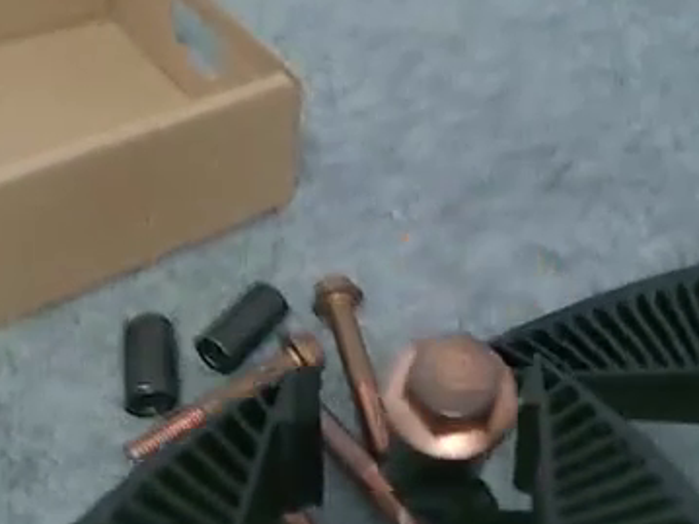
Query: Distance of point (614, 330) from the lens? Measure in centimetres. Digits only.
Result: 15.7
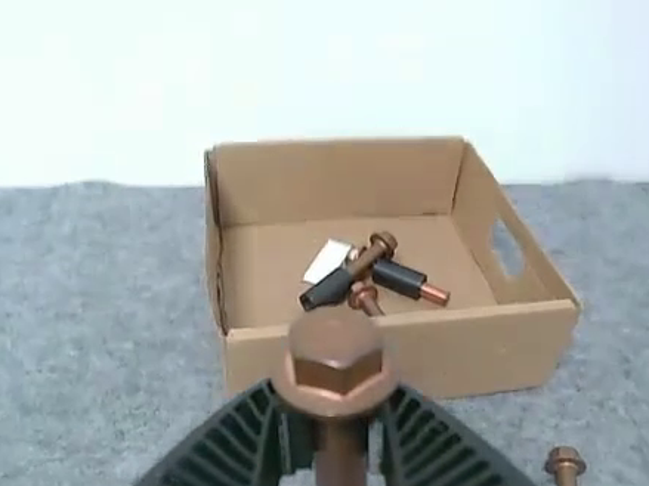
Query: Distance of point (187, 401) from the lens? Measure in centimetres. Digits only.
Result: 36.8
